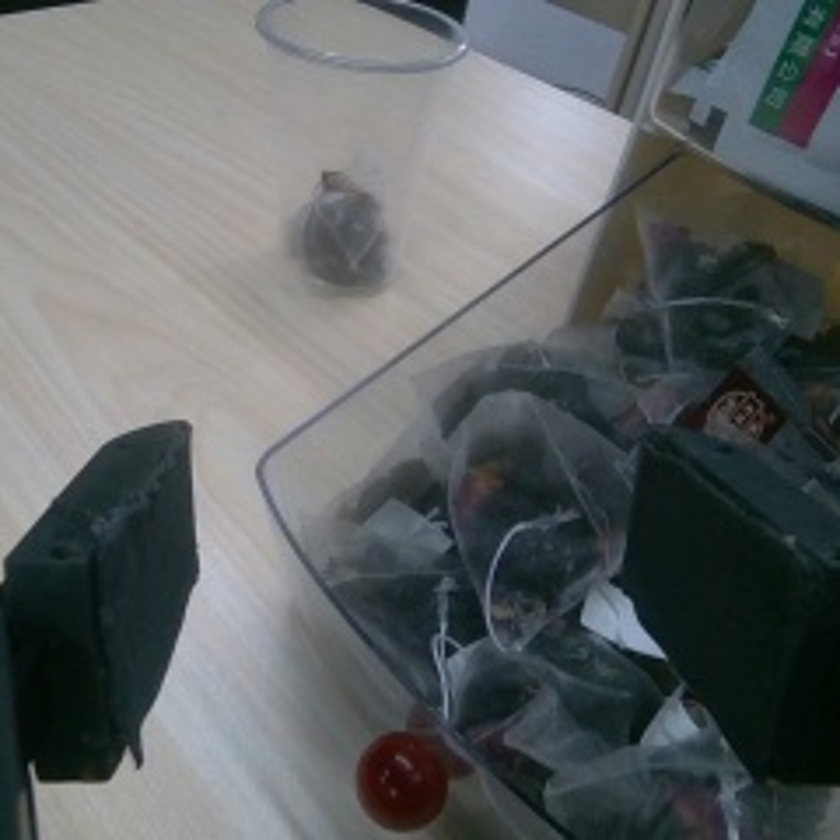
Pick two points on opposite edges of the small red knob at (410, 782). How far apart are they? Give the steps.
Actual size ≈ 1.8 cm
Edges: (355, 782), (449, 782)
Apparent size = 449 - 355 = 94 px
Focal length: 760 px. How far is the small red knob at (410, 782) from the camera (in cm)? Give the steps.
Distance = focal length × actual size / apparent size = 760 × 1.8 / 94 = 14.6 cm
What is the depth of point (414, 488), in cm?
18.2
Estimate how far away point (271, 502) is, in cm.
15.2
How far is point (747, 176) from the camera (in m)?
0.167
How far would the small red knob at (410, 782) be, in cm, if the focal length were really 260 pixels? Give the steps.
Distance = focal length × actual size / apparent size = 260 × 1.8 / 94 = 5.0 cm
